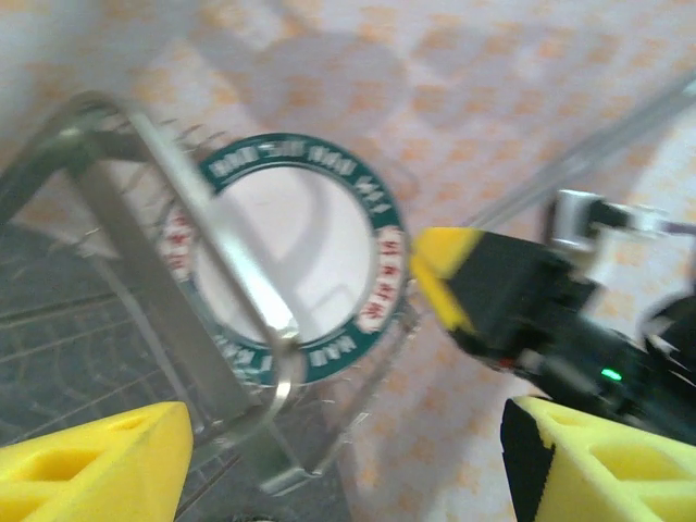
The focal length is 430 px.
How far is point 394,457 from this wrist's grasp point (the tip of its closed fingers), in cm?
84.2

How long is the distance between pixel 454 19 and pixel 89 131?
48.1cm

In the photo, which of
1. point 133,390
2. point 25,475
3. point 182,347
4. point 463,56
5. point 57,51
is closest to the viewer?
point 25,475

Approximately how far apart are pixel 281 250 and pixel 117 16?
332mm

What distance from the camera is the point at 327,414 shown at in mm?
962

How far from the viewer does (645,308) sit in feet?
2.27

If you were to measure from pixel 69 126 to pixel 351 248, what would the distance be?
0.614ft

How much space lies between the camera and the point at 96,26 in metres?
0.44

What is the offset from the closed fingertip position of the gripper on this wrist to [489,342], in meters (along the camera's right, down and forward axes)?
(0.079, 0.009, 0.138)

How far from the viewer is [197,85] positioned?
51.7 centimetres

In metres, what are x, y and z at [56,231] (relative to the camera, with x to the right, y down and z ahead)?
(-0.419, -0.045, 0.619)

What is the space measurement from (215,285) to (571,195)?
0.25 metres

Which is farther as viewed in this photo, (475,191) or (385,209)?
(475,191)

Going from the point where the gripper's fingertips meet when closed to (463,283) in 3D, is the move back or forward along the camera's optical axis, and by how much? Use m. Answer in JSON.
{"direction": "forward", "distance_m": 0.145}

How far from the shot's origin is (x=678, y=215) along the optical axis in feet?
2.31

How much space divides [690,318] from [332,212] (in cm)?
22.8

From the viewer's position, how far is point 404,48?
556 mm

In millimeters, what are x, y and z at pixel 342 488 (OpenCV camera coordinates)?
(-1, 435, 815)

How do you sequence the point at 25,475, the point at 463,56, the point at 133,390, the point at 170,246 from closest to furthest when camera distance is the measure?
the point at 25,475 → the point at 170,246 → the point at 133,390 → the point at 463,56

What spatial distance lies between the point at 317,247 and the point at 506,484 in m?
0.63

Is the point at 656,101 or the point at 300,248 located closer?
the point at 300,248

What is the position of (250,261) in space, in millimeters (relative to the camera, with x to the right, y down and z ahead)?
(-46, 0, 214)

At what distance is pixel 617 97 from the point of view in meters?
0.73

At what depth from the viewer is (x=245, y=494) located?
2.075 feet

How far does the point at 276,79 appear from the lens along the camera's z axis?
541 millimetres

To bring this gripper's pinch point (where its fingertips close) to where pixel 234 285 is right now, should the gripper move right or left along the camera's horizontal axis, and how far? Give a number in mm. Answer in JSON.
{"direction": "left", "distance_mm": 53}

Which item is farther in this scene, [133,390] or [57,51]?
[133,390]
